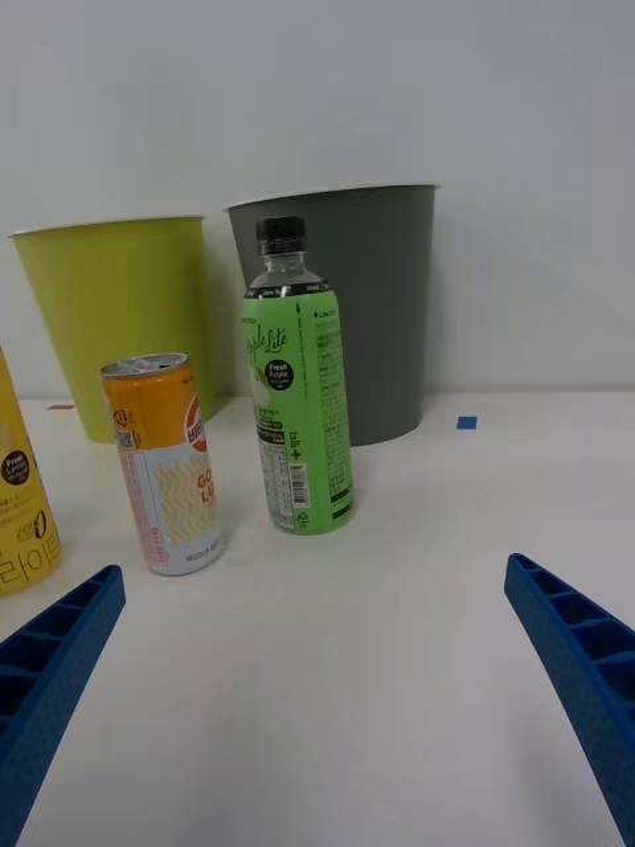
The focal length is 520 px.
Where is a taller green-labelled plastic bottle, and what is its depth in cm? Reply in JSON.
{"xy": [291, 334], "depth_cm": 31.2}
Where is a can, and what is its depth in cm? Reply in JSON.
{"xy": [158, 425], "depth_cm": 29.5}
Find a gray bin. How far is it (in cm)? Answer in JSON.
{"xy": [377, 257], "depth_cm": 43.8}
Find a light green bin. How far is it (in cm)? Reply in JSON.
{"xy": [93, 298], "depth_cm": 51.1}
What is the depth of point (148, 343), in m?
0.54
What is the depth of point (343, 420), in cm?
34.9
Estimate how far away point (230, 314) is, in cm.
66.5
